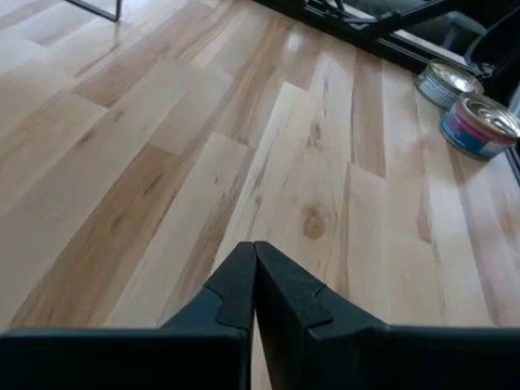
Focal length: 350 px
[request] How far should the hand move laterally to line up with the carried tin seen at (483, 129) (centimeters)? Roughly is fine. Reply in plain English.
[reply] 30 centimetres right to line up with the carried tin seen at (483, 129).
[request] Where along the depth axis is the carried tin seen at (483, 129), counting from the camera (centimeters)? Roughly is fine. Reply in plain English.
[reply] About 41 centimetres.
